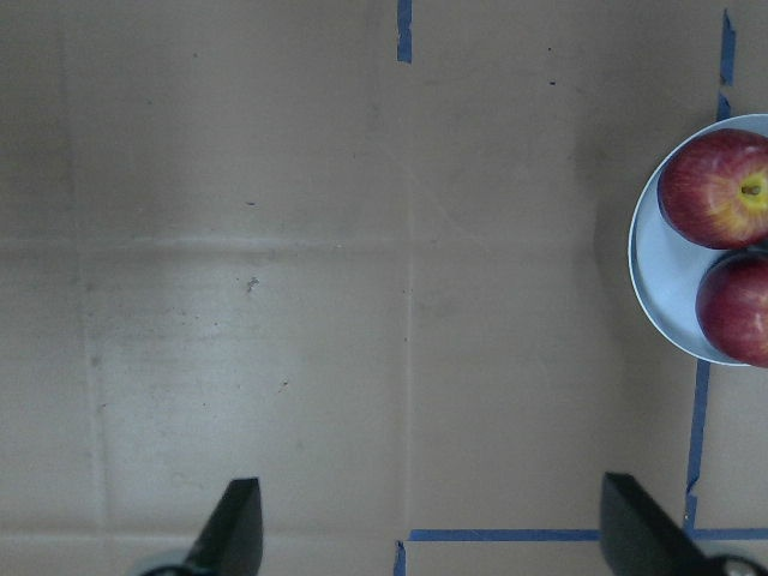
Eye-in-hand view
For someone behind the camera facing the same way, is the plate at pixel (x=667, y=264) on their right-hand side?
yes
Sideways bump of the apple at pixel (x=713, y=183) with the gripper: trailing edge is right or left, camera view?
left
